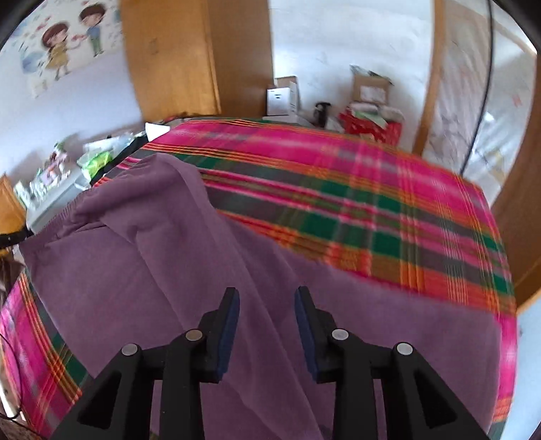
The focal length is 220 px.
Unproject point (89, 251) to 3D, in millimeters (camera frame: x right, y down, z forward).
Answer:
(-243, 37, 216)

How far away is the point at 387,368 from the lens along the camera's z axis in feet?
0.189

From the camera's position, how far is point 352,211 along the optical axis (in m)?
0.256

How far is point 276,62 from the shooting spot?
1172mm

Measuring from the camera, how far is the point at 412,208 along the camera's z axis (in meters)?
0.258

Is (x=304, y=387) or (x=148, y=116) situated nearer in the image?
(x=304, y=387)

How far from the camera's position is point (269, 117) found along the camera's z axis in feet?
4.179

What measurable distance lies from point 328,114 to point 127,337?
141.4 cm

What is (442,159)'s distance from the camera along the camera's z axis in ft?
3.808

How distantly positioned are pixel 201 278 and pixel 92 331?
0.463 ft

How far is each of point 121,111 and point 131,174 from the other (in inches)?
56.28

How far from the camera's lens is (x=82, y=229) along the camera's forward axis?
23.6 centimetres

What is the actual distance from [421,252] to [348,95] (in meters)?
1.212

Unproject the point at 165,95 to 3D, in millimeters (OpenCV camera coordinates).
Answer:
(-617, -754, 1045)

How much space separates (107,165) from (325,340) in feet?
2.851

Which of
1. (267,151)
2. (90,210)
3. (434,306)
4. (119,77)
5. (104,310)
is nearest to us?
(434,306)

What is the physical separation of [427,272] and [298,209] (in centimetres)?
16.9

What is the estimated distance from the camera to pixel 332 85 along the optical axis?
1.097m

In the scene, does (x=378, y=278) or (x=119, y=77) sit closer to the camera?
(x=378, y=278)

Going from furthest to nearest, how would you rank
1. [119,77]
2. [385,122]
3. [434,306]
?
[119,77], [385,122], [434,306]

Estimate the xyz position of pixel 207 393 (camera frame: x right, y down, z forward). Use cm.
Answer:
(-4.6, 12.6, 11.8)

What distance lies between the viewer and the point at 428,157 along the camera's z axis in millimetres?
1224

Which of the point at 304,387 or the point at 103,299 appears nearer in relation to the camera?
the point at 304,387
